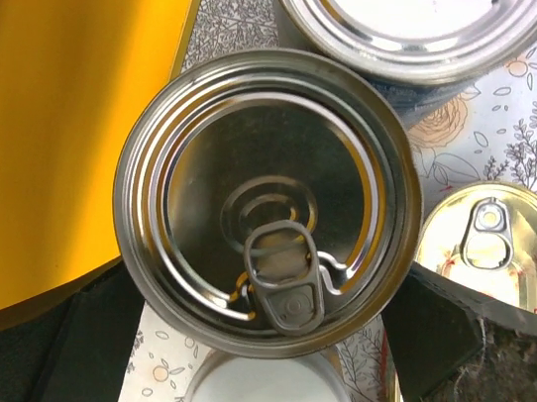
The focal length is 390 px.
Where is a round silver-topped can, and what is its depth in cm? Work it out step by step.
Position in the image: (269, 199)
Edges: (226, 57), (306, 353)
Size in pixels = √((306 - 226)² + (353 - 57)²) = 307 px
True size ≈ 7.4 cm
Depth = focal length × true size / size in pixels = 390 × 7.4 / 307 = 9.4 cm
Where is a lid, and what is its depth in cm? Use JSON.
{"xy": [414, 25], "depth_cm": 10.7}
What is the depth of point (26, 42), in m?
0.22
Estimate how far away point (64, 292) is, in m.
0.10
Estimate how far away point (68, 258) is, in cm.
21.8
